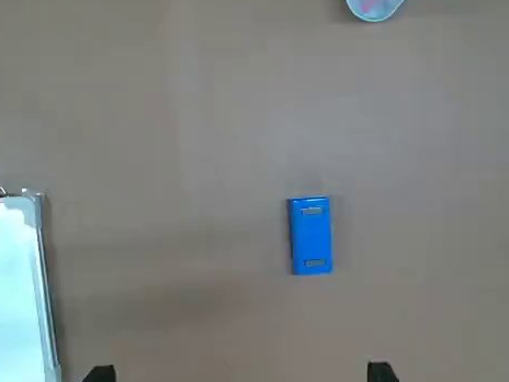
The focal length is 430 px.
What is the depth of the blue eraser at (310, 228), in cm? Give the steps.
Physical size: about 10.7 cm
Endpoints: (308, 197), (313, 273)
Apparent size = sqrt((313 - 308)^2 + (273 - 197)^2) = 76 px
Distance from the camera = focal length * physical size / apparent size = 430 * 10.7 / 76 = 60.5 cm
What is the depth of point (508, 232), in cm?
63.3
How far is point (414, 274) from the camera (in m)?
0.632
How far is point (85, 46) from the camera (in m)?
0.579
